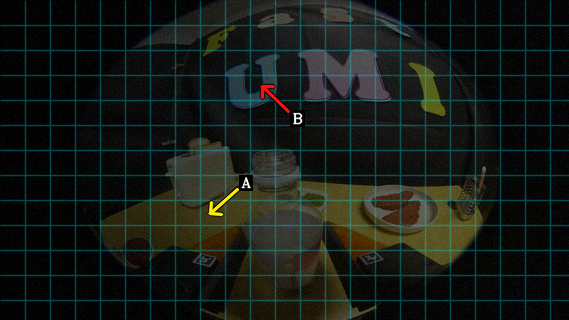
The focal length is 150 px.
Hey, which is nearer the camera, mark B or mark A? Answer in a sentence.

Mark A is closest.

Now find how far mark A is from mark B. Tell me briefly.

Best guess: 59.0 cm.

